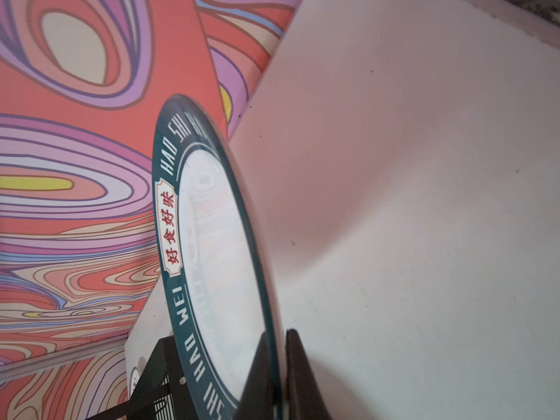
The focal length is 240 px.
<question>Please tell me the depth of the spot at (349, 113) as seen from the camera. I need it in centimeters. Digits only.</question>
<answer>20.0</answer>
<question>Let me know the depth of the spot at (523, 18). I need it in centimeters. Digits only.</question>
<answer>12.7</answer>
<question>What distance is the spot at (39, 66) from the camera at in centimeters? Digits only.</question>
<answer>23.3</answer>
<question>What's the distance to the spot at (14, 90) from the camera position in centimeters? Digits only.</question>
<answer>24.0</answer>
